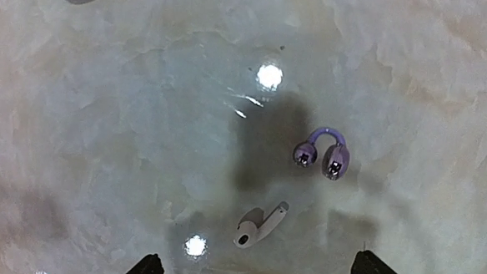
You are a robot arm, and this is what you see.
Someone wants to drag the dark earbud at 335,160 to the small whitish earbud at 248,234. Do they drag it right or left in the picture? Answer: left
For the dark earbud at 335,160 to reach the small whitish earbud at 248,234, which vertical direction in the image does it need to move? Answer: down
